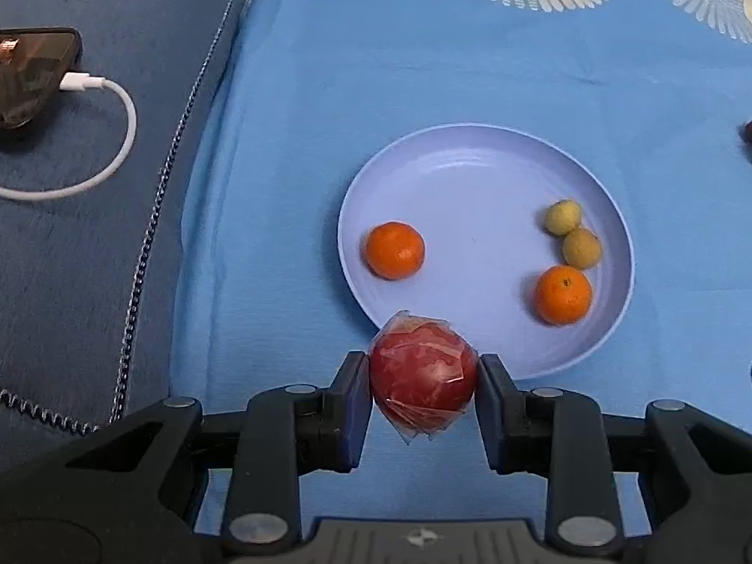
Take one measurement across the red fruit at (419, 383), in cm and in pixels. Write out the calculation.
Physical span ≈ 3.0 cm
Opposite edges: (411, 431), (432, 319)
Span in the image = sqrt((432 - 411)^2 + (431 - 319)^2) = 114 px
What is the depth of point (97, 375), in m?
0.236
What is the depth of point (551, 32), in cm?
53.7
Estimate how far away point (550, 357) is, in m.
0.338
